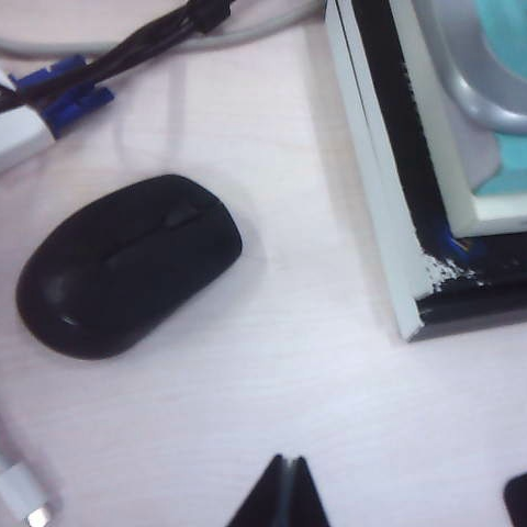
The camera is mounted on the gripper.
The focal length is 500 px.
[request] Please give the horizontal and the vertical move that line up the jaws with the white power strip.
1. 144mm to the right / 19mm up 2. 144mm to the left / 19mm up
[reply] 2
